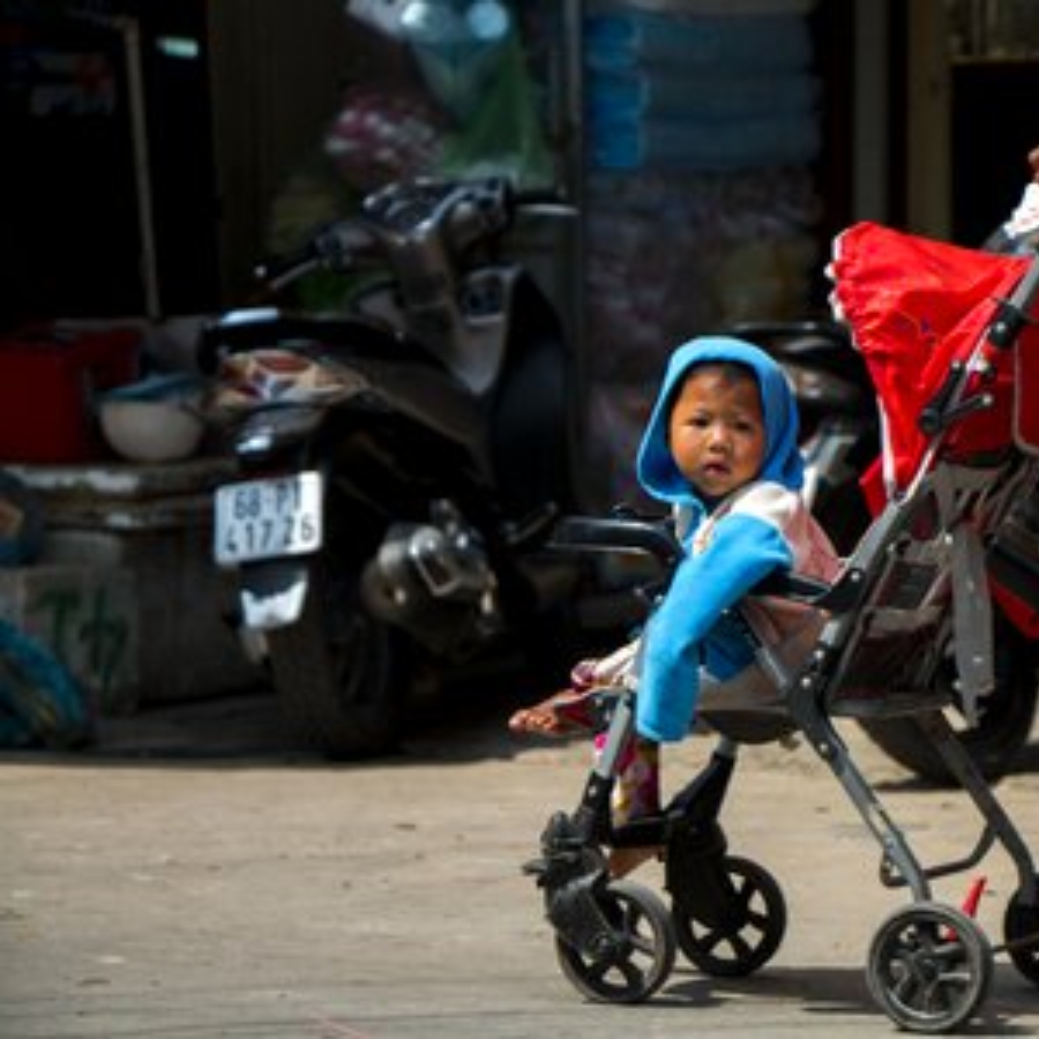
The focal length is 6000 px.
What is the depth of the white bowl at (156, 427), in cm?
1678.1
